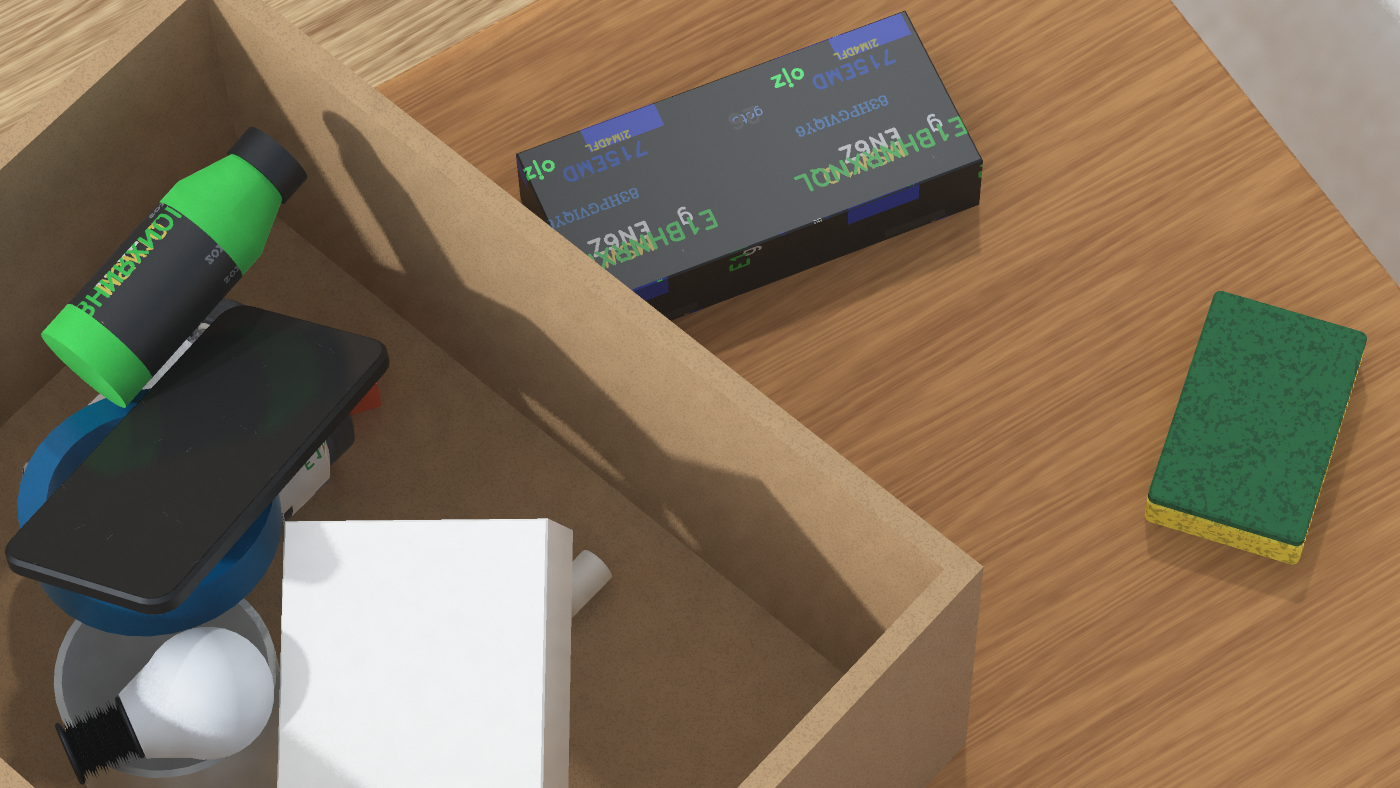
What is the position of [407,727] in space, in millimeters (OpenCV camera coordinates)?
(-108, 123, 1632)

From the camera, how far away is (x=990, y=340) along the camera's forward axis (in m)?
1.85

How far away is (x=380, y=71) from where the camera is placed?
9.021ft

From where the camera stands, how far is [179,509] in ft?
5.39

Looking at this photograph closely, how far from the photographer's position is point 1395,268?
6.848 ft

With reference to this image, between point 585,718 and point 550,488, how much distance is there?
103 millimetres

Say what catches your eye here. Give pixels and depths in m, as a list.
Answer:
- box (761,170): 1.839 m
- bottle (174,268): 1.683 m

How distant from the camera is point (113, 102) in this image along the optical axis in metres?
1.73

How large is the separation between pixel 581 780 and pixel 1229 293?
0.34 metres

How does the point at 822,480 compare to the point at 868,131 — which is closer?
the point at 822,480

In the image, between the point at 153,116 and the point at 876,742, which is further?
the point at 153,116

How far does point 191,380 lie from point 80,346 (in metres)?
0.05

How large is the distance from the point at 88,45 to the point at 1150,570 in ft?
3.79

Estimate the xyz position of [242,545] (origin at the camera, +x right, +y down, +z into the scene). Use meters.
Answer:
(-0.172, 0.057, 1.668)

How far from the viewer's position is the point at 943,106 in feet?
6.08

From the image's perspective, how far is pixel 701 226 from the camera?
182.8 cm

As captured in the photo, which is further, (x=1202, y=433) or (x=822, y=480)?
(x=1202, y=433)

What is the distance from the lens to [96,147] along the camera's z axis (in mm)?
1745
